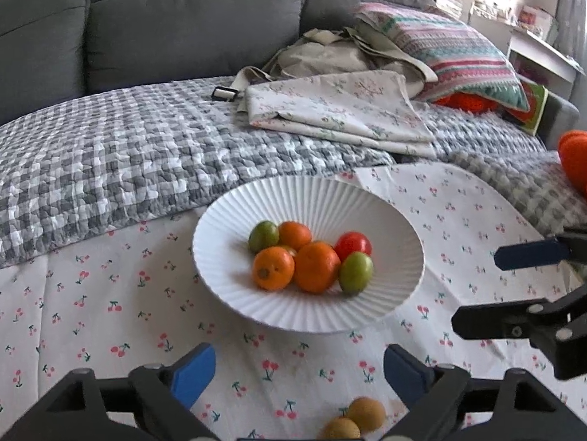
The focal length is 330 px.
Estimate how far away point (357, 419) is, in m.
0.204
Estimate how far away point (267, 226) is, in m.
0.296
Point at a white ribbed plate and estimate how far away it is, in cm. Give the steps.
Position in the image: (233, 221)
Endpoints: (192, 250), (423, 259)
Size in the image = √((423 - 192)² + (259 - 250)²) = 231 px
Real size ≈ 20.5 cm
Depth = focal length · real size / size in the image = 330 · 20.5 / 231 = 29.3 cm
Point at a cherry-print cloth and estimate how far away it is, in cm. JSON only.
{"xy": [83, 310], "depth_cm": 26.1}
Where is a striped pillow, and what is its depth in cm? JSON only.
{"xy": [446, 53], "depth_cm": 54.8}
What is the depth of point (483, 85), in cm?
55.1
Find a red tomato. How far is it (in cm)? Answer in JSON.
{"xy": [352, 244], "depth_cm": 29.1}
